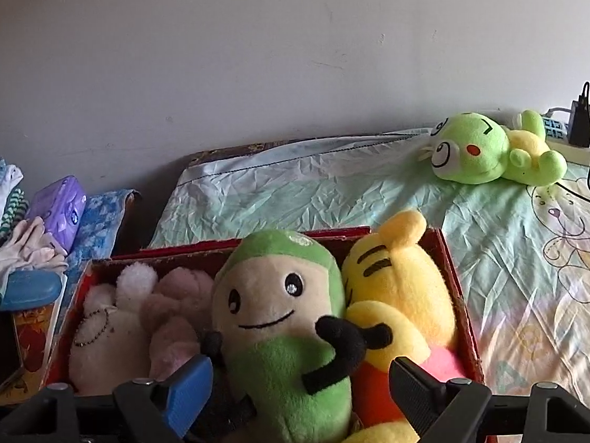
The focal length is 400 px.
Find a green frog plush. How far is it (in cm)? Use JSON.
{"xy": [289, 351], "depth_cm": 17.6}
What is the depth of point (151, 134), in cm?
63.0
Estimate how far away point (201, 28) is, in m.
0.499
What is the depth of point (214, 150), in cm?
65.1
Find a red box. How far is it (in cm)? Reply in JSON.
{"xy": [207, 256], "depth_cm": 29.0}
